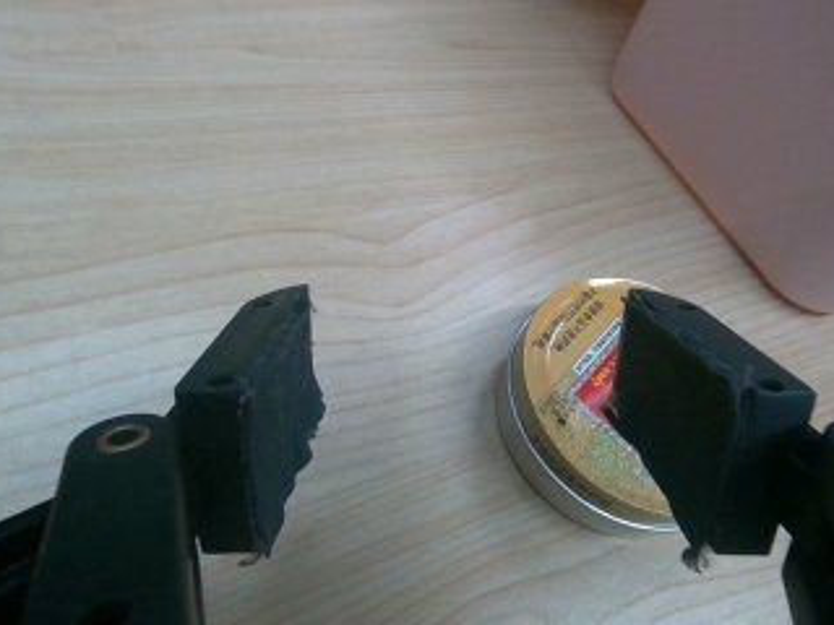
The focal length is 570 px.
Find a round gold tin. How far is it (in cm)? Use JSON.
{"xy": [577, 462], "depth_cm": 13.6}
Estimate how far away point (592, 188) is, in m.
0.229
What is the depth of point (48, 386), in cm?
14.6
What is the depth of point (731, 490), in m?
0.077
